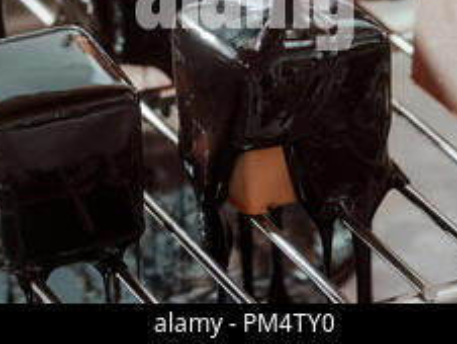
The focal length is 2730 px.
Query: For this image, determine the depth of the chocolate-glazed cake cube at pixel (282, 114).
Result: 759 millimetres from the camera.
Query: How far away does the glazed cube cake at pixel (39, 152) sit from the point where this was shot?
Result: 734 millimetres.
